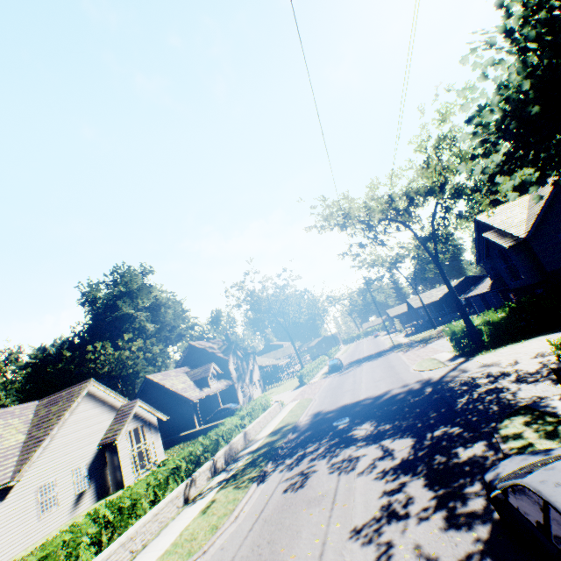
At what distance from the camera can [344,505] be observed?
8.23m

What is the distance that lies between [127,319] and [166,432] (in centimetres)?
3774

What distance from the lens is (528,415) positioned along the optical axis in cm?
927

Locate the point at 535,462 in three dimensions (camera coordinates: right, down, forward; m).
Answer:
(4.85, 3.47, 5.35)

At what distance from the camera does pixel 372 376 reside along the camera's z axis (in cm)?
2631

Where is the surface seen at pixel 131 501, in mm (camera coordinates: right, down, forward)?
(-6166, 9185, 11641)

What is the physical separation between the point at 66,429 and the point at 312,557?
19.2m

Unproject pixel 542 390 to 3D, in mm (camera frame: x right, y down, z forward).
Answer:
(10108, 4250, 10836)

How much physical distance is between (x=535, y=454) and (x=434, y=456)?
13.1 feet

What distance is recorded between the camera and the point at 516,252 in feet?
82.1

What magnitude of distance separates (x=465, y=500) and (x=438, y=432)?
4115 millimetres

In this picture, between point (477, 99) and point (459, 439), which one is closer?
point (477, 99)

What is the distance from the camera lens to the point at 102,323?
217ft

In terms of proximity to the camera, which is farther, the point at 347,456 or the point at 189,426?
the point at 189,426

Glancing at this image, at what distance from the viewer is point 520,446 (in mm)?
7781

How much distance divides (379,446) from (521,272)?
23811 millimetres

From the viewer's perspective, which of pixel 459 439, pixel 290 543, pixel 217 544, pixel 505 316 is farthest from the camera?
pixel 505 316

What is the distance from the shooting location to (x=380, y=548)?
6.20 m

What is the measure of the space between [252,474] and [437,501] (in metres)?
8.64

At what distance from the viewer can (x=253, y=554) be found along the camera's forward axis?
24.7 feet

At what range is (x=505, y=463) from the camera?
19.3 feet

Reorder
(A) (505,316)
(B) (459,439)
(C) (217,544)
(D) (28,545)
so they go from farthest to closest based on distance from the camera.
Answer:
1. (A) (505,316)
2. (D) (28,545)
3. (B) (459,439)
4. (C) (217,544)

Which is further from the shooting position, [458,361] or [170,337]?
[170,337]
